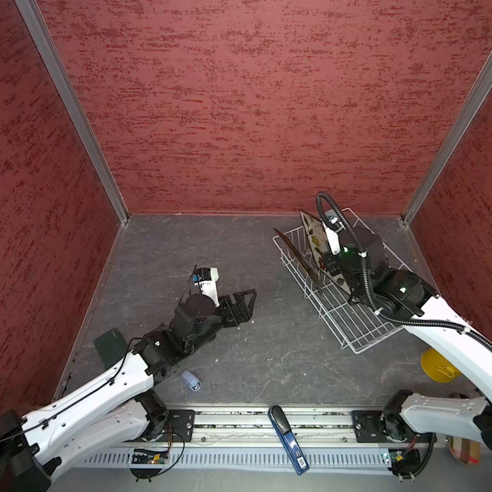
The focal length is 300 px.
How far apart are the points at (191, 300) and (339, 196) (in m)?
0.851
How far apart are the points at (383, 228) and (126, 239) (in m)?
1.035
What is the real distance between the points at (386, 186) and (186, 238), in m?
0.817
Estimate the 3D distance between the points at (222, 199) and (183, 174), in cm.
18.7
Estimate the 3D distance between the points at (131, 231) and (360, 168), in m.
0.922
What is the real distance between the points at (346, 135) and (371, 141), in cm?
9.1
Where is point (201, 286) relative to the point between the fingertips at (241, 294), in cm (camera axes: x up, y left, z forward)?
3.4, 8.7, -8.5
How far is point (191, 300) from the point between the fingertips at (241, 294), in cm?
21.0
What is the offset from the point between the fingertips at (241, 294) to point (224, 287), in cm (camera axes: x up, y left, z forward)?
-2.1, 6.9, 27.1
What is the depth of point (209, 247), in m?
1.145
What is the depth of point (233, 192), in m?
1.191
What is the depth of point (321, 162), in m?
1.079
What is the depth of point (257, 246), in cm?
114.8
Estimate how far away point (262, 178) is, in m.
1.134
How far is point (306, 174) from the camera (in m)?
1.121
